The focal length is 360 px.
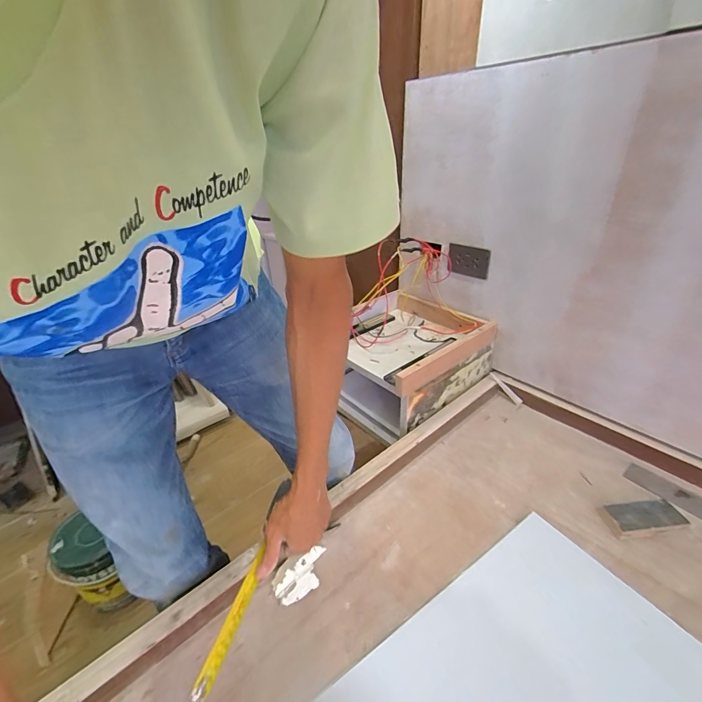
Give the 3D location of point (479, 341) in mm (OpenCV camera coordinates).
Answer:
(323, -23, 908)

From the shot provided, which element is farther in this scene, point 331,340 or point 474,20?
point 474,20

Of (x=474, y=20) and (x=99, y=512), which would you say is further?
(x=474, y=20)

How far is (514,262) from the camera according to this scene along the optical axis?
0.859 meters

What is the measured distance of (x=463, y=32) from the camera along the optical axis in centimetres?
79.8

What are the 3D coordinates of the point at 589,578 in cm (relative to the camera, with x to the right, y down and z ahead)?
(38.1, 36.3, 57.7)

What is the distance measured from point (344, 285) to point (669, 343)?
0.736 meters

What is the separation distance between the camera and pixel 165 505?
0.482 m

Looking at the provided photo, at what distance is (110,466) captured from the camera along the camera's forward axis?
1.418ft

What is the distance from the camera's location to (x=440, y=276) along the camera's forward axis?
980 mm

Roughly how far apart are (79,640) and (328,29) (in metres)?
1.205

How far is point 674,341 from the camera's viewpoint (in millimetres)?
719

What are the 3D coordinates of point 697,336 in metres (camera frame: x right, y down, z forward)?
(0.660, -0.028, 0.689)

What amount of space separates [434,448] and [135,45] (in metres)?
0.801

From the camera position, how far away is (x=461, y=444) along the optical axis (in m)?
0.826

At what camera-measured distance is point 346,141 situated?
0.253 m

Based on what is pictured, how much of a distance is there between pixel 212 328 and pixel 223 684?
464mm

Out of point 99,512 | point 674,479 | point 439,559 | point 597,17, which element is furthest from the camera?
point 674,479

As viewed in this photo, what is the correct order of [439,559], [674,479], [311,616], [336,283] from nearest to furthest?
[336,283] → [311,616] → [439,559] → [674,479]

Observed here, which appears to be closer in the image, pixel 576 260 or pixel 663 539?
pixel 663 539

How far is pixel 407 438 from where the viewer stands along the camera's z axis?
2.584 feet

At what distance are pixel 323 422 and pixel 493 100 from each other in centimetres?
78.7

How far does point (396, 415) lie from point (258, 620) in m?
0.499
